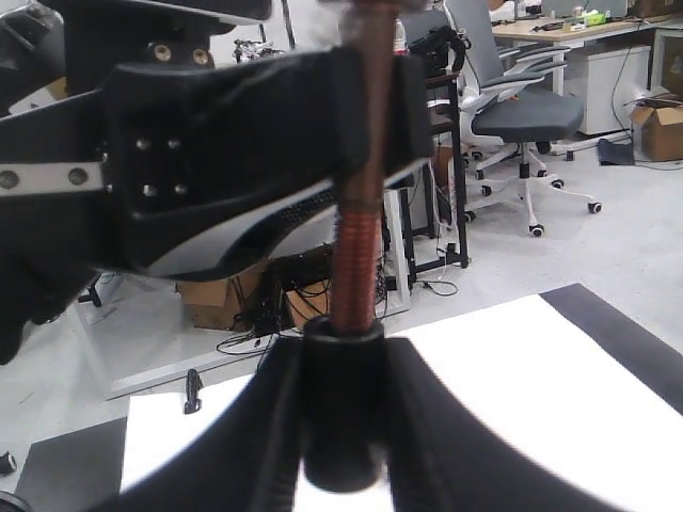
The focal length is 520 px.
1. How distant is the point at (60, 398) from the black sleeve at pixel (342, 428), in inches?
It's about 87.4 in.
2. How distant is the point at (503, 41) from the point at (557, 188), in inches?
It's about 47.7 in.
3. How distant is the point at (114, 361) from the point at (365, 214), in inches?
It's about 90.4 in.
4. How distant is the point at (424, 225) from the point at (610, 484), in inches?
It's about 83.5 in.
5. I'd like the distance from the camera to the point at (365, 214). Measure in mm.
It's about 96 mm away.
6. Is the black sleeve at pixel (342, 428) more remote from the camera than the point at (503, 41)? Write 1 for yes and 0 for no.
0
